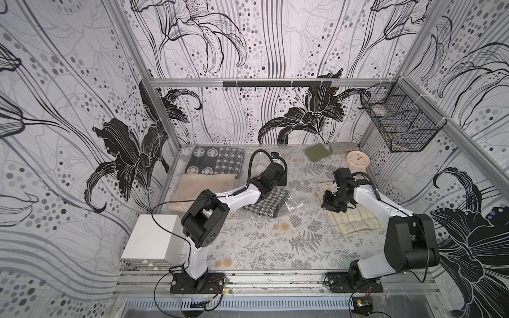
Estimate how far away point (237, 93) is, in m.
1.004
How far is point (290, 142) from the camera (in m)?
1.260
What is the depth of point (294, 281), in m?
0.764
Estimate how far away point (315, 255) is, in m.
0.820
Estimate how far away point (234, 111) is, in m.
1.088
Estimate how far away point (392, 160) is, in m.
1.003
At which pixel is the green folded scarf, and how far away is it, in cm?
(315, 152), 114.9 cm
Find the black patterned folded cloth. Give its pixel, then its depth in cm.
(201, 160), 113.4 cm
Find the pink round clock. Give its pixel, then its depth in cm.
(357, 158), 112.8 cm
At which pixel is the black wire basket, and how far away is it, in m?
(400, 118), 0.902 m
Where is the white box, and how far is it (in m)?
(161, 240), 0.724 m
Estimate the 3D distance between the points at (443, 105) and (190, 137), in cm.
123.4
